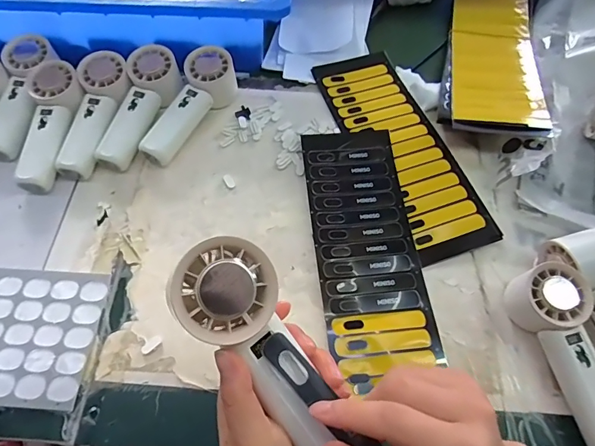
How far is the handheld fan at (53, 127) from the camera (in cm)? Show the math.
Endpoints: (58, 60), (41, 192)
Real size: about 15.3 cm
Size in pixels = sqrt((58 - 41)^2 + (192 - 60)^2) = 133 px
Focal length: about 420 px
Depth = focal length * real size / size in pixels = 420 * 15.3 / 133 = 48.3 cm
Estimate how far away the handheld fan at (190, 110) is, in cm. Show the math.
Endpoints: (224, 49), (160, 166)
Real size: about 15.6 cm
Size in pixels = sqrt((224 - 160)^2 + (166 - 49)^2) = 133 px
Depth = focal length * real size / size in pixels = 420 * 15.6 / 133 = 49.3 cm
